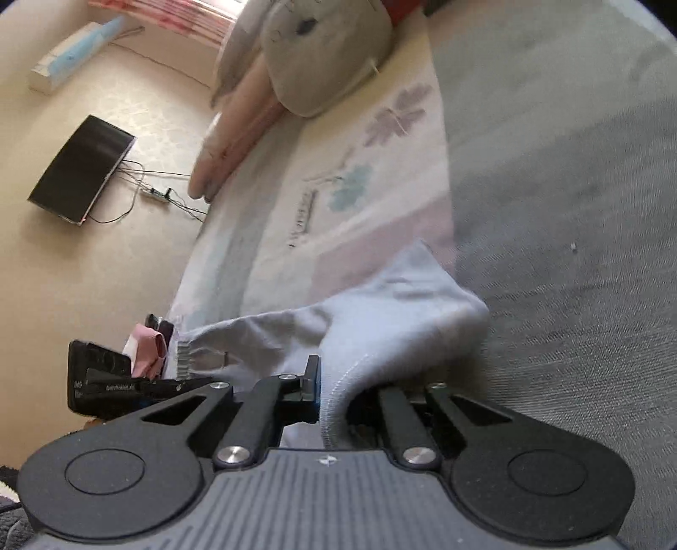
**Question:** How far does the camera sit from pixel x=135, y=188?
A. 9.9 ft B. 17.7 ft C. 5.5 ft
**Answer:** C

**Question:** i need the depth for pixel x=61, y=236
A. 1.8 ft B. 2.8 ft C. 4.4 ft
**Answer:** C

**Question:** From where this photo was taken, how far away is pixel x=494, y=81?
A. 0.7 ft B. 0.4 ft
**Answer:** A

**Question:** Depth ordering question: pixel x=593, y=342 in front of pixel x=156, y=280 relative to the camera?
A. No B. Yes
**Answer:** B

**Question:** For my depth test, please say which of pixel x=98, y=270 and pixel x=283, y=109 is the farther object.
A. pixel x=283, y=109 B. pixel x=98, y=270
**Answer:** B

**Question:** What's the as-the-crow-flies distance from pixel x=593, y=342 to pixel x=61, y=236?
A. 7.0 ft B. 25.6 ft C. 13.4 ft D. 48.9 ft
**Answer:** A

